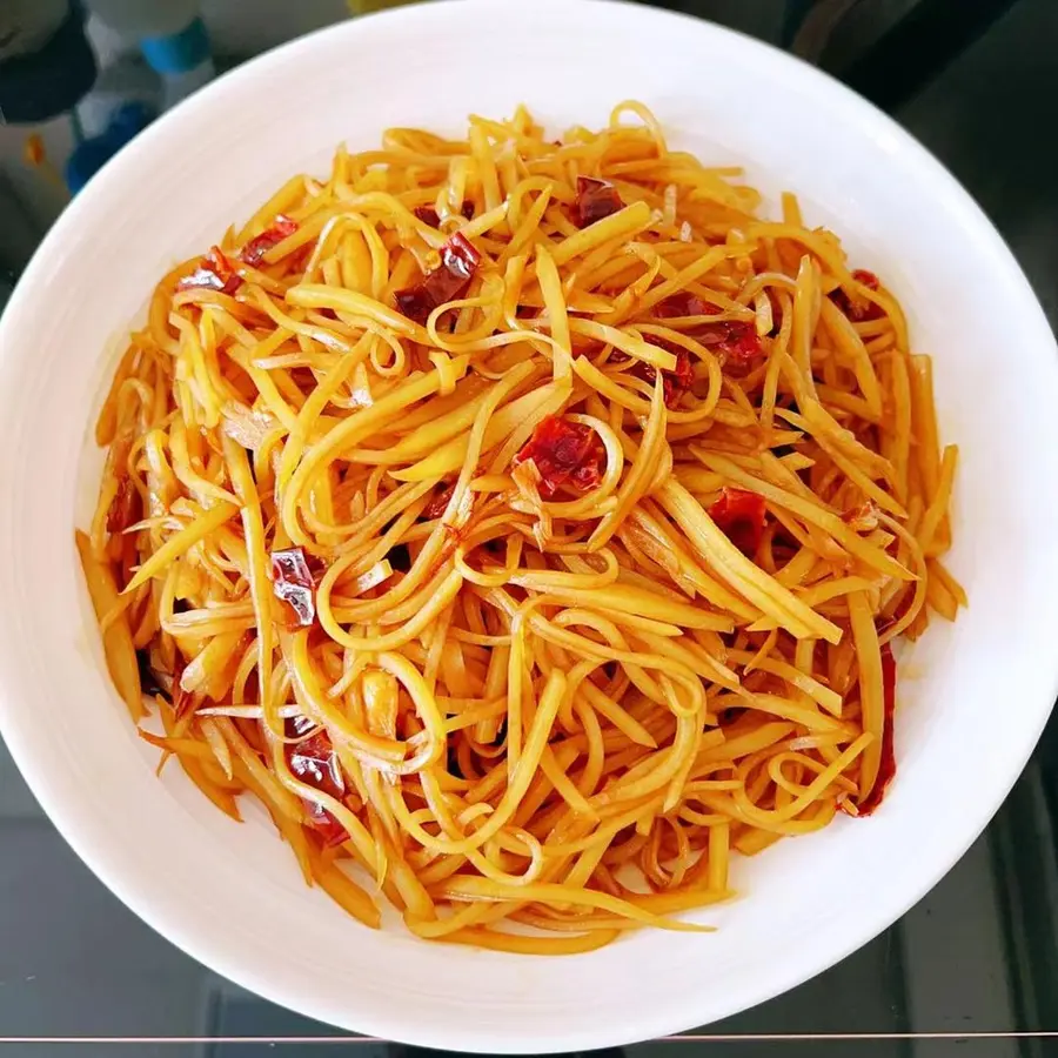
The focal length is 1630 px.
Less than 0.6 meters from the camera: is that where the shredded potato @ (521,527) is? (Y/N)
Y
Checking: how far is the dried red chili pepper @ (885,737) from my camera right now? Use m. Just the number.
0.351
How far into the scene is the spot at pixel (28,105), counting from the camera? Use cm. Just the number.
44.6
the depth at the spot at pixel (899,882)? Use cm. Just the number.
34.1
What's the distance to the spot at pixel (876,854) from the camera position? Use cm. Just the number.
34.7
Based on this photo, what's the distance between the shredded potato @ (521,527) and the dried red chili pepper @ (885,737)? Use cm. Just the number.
9.2
